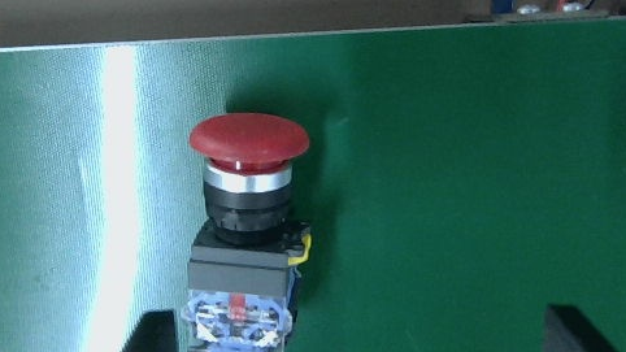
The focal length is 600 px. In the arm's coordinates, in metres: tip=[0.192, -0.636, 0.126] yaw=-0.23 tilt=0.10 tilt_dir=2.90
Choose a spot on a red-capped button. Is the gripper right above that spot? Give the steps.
Red-capped button: at (240, 142)
Spot straight below the gripper: (362, 250)
Error right in the image ≈ -0.038 m
Error up in the image ≈ 0.044 m
Image right, in the arm's axes = (cos(yaw), sin(yaw)) = (cos(-0.23), sin(-0.23)) = (0.974, -0.228)
Image up, in the arm's axes = (-sin(yaw), cos(yaw)) = (0.228, 0.974)
Move = error right · image right + error up · image up = -0.038 · (0.974, -0.228) + 0.044 · (0.228, 0.974) = (-0.027, 0.052) m
Target = tip + move = (0.192, -0.636) + (-0.027, 0.052) = (0.165, -0.584) m
Length of the move = √((-0.027)² + 0.052²) = 0.059 m
Lined up (within 0.02 m)? 0.059 ≥ 0.02, so no
